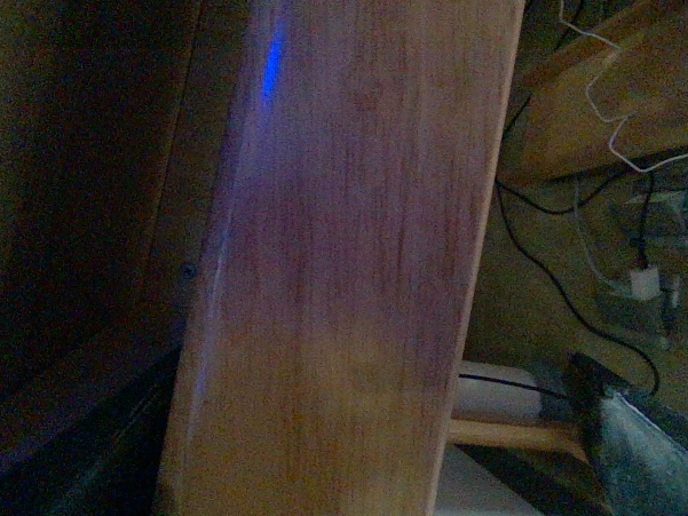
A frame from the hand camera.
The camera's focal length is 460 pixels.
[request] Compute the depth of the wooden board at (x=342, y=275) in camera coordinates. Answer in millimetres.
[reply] Estimated at 74mm.
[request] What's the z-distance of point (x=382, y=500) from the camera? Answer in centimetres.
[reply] It's 7.5cm away.
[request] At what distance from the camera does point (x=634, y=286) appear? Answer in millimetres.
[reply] I'd estimate 729mm.
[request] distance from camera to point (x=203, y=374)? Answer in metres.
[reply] Maybe 0.070m.
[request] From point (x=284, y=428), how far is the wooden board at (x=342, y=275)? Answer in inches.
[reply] 1.0in or so.
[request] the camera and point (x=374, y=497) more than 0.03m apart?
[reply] yes
